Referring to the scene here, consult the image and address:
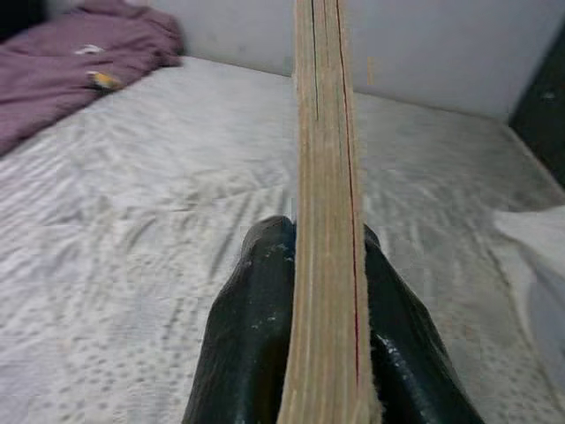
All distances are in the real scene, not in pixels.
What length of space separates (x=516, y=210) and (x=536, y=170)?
0.27 metres

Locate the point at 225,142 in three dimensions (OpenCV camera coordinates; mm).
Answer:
(-147, -166, 865)

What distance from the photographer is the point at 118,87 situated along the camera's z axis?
39.95 inches

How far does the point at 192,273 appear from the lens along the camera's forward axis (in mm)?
533

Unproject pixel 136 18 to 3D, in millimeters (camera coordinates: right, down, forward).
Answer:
(-533, -685, 1263)

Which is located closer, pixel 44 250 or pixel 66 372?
pixel 66 372

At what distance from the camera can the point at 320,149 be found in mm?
73

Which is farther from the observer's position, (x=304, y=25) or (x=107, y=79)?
(x=107, y=79)

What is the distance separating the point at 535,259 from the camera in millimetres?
545

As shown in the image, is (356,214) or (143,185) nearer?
(356,214)

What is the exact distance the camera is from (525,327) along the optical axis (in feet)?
1.77

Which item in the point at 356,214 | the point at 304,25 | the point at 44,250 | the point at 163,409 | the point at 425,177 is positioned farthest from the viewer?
the point at 425,177

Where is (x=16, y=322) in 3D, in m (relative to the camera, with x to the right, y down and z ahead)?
(-0.330, 0.136, 0.436)

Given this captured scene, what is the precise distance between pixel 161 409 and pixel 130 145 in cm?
58.8

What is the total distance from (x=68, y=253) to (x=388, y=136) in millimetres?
849

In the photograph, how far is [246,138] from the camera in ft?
2.94

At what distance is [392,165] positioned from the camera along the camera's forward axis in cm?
89.9

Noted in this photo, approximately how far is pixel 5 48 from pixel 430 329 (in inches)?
55.08

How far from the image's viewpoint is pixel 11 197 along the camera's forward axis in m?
0.61

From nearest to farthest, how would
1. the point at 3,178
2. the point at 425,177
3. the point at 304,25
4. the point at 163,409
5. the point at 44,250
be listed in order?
the point at 304,25, the point at 163,409, the point at 44,250, the point at 3,178, the point at 425,177

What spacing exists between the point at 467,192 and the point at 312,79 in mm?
881

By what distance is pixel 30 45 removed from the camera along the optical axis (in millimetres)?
1080
